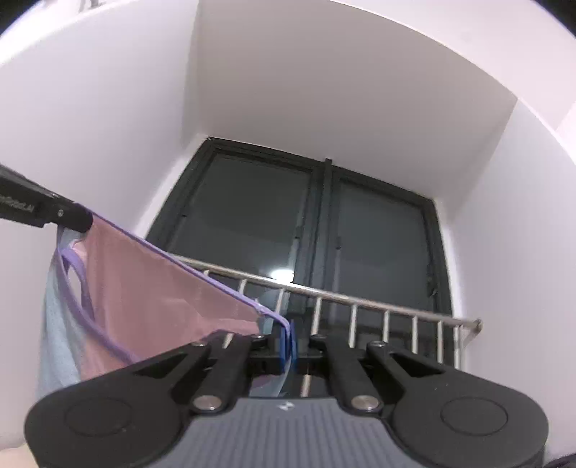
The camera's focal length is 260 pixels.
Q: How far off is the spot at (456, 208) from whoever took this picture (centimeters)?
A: 125.4
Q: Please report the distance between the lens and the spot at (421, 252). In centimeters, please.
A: 123.5
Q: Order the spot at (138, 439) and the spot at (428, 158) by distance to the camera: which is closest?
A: spot at (138, 439)
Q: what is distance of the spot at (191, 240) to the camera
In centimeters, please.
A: 104.7
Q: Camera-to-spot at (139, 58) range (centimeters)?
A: 58.3
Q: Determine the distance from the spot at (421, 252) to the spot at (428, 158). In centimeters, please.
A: 49.9
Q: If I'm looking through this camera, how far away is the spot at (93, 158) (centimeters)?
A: 60.9
